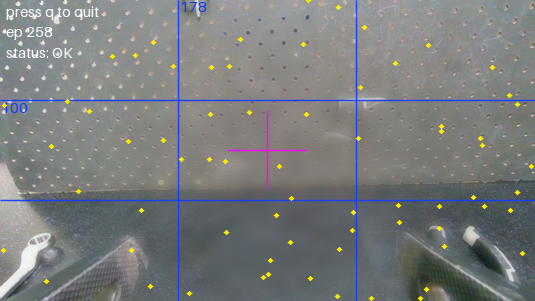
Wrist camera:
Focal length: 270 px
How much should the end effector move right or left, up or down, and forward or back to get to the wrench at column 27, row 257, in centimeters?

left: 25.7 / down: 15.3 / forward: 11.7

